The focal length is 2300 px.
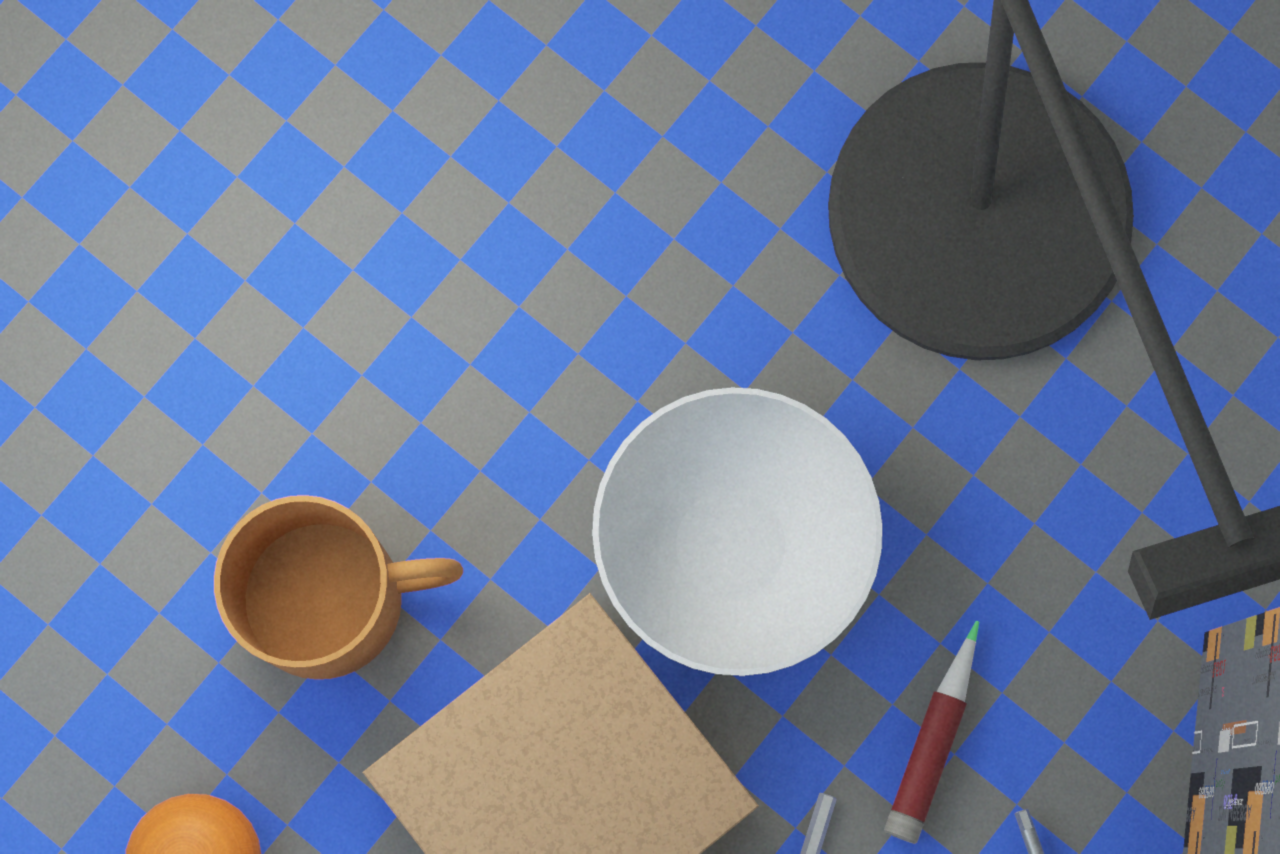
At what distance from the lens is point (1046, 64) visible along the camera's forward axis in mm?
1080

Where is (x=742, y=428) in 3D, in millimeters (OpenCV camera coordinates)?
(55, 1, 1242)

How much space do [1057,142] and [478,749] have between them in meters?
0.464

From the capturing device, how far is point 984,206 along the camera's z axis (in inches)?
50.08

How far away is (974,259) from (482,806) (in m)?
0.402

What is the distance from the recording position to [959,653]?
4.061 ft

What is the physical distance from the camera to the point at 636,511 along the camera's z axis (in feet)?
4.071

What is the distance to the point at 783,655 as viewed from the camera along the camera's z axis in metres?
1.205

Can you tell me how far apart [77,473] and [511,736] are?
11.35 inches

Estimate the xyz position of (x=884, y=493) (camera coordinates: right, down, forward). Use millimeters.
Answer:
(134, 36, 1264)

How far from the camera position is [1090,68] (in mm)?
1309

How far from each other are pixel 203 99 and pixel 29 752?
373mm

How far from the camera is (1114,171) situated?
1.280 metres

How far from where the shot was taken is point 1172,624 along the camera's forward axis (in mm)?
1255
